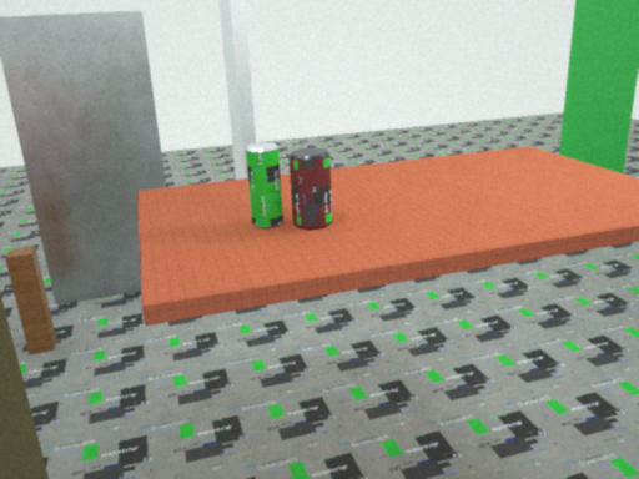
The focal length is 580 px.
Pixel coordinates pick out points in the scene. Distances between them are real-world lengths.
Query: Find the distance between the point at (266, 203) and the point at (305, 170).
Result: 87 mm
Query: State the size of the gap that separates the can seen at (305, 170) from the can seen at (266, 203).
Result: 17 mm
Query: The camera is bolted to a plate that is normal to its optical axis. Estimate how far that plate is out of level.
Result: 69°
